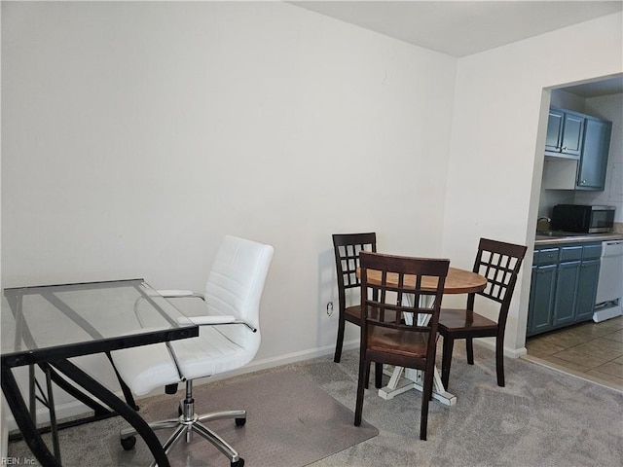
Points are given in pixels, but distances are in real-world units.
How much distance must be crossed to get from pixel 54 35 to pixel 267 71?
3.89ft

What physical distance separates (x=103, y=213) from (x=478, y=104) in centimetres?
307

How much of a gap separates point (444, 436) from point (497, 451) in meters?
0.26

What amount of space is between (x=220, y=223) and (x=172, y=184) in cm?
38

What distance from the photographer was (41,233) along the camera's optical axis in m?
2.08

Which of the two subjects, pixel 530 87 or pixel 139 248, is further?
pixel 530 87

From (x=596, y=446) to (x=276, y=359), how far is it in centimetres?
193

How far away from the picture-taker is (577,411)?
8.11ft

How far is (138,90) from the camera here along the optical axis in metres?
2.27

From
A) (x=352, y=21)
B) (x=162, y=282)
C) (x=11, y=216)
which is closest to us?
(x=11, y=216)

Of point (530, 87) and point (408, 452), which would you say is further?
point (530, 87)

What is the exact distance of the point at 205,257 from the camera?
2.58 metres

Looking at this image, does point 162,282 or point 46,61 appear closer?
point 46,61

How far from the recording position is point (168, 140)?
2.39m

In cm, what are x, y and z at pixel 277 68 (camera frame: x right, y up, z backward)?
(-22, 110, -273)

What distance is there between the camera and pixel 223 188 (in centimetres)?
261

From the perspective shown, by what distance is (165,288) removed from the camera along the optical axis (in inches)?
96.9

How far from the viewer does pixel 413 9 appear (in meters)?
2.73

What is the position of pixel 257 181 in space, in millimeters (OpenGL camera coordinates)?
(-362, 349, -2734)

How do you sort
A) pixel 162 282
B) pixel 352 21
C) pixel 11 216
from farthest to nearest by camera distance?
pixel 352 21 → pixel 162 282 → pixel 11 216

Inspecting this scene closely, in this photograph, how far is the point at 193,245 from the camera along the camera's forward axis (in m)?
2.53

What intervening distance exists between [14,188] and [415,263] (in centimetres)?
200

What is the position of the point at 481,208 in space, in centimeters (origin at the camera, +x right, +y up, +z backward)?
(148, 22, -355)
